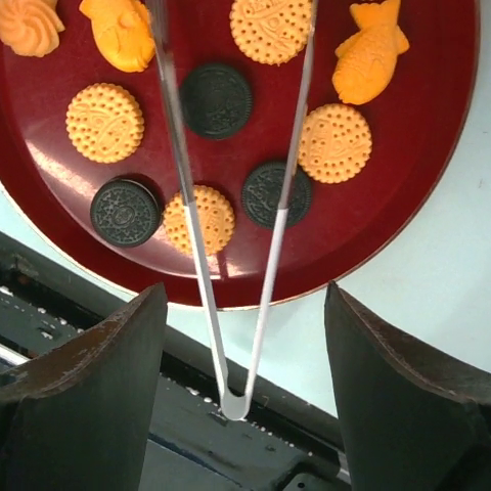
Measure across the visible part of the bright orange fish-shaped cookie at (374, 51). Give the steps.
True size: about 3.5 cm
Endpoints: (338, 47), (398, 54)
Size in pixels = sqrt((398 - 338)^2 + (54 - 47)^2) = 60 px
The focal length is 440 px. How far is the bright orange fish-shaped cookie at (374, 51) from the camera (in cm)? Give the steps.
Distance = focal length * true size / size in pixels = 440 * 3.5 / 60 = 25.7 cm
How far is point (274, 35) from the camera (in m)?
0.254
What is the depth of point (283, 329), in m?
0.334
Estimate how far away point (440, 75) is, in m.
0.264
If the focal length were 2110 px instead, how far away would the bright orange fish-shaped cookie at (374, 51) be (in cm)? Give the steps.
Distance = focal length * true size / size in pixels = 2110 * 3.5 / 60 = 123.1 cm
